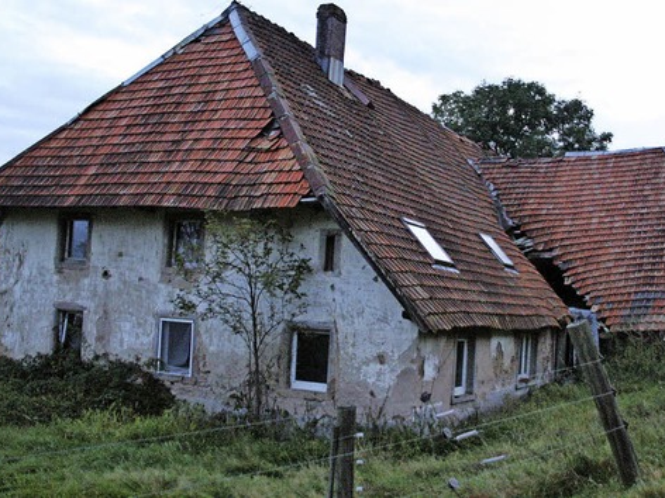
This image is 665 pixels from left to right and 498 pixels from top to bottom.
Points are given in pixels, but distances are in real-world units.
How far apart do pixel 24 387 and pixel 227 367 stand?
3.62 meters

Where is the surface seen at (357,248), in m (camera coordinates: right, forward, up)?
(0.37, 12.09, 0.01)

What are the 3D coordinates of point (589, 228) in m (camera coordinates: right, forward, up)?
(6.55, 20.27, 0.52)

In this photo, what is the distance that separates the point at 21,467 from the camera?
9483 millimetres

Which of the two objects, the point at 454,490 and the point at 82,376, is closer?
the point at 454,490

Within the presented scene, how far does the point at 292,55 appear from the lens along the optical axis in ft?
55.5

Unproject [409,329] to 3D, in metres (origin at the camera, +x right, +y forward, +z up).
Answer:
(1.16, 12.00, -1.22)

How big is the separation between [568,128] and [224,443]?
2740 centimetres

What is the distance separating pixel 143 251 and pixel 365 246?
4647 millimetres

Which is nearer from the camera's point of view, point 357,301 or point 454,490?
point 454,490

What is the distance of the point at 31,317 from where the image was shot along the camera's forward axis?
609 inches

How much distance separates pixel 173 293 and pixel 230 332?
141 centimetres

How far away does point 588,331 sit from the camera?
692cm

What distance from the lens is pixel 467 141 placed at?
2497 centimetres

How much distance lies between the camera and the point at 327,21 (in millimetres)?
17894

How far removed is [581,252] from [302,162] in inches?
373

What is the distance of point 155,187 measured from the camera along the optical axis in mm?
14022

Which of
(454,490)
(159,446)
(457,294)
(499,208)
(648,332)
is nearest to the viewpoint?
(454,490)

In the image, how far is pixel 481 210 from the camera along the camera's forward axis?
1937 centimetres

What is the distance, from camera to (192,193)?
534 inches

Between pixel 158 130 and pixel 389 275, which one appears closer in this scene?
pixel 389 275

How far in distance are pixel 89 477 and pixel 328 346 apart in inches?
186

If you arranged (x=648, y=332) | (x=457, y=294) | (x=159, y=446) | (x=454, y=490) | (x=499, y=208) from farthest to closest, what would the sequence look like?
1. (x=499, y=208)
2. (x=648, y=332)
3. (x=457, y=294)
4. (x=159, y=446)
5. (x=454, y=490)
